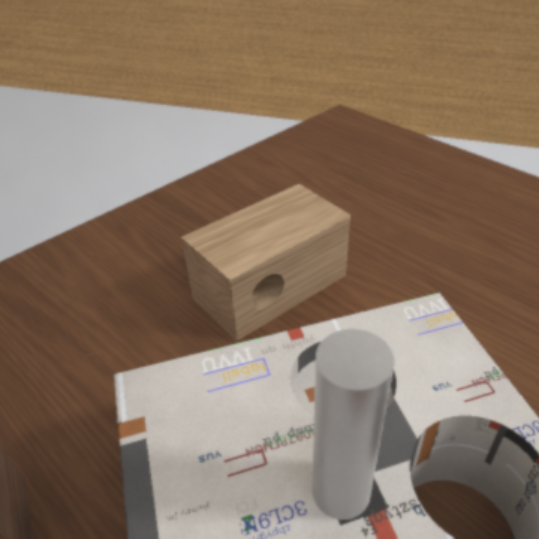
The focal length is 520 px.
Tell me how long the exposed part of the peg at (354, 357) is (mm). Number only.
57

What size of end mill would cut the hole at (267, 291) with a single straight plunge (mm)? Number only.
19

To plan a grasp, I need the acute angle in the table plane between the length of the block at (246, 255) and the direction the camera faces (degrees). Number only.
54

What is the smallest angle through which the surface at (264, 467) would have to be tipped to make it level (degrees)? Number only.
0

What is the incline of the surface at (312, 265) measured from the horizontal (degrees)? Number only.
90

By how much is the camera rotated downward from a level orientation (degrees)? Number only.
40

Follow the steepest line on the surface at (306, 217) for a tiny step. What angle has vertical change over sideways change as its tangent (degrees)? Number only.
0

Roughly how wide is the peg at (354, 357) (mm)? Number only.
16

